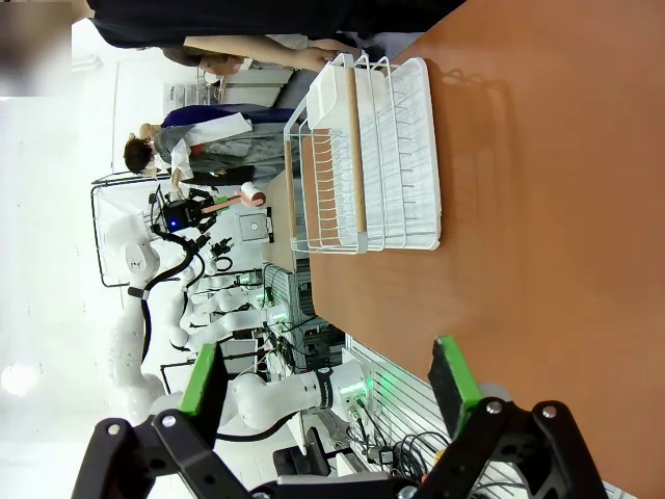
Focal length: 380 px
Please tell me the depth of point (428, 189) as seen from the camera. 61.3 cm
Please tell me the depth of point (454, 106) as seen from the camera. 52.2 cm
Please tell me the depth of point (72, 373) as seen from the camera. 256.8 cm
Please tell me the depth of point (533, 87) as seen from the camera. 37.0 cm
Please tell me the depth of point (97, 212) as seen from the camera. 265.1 cm
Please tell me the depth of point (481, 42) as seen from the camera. 43.8 cm
